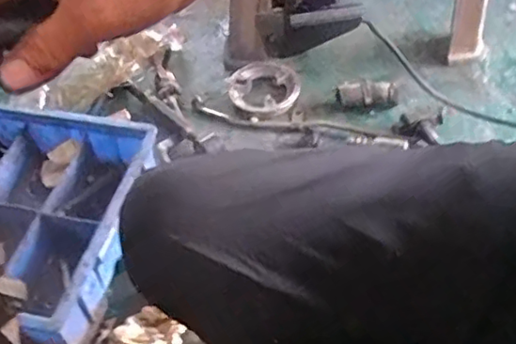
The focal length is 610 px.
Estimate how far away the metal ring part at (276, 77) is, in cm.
104.4
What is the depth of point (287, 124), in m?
0.969
